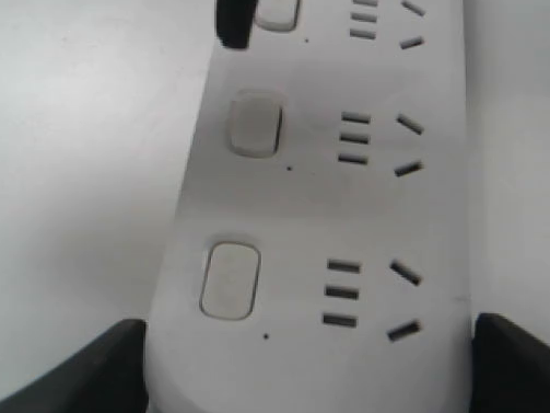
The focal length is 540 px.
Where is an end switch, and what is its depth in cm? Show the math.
Position in the image: (230, 280)
Edge pixels: (223, 318), (237, 243)
Size in the image = sqrt((237 - 223)^2 + (318 - 243)^2) = 76 px
Real size ≈ 1.7 cm
Distance from the camera = focal length * real size / size in the image = 540 * 1.7 / 76 = 12.1 cm
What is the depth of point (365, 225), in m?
0.126
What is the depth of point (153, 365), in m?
0.108
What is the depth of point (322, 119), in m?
0.139
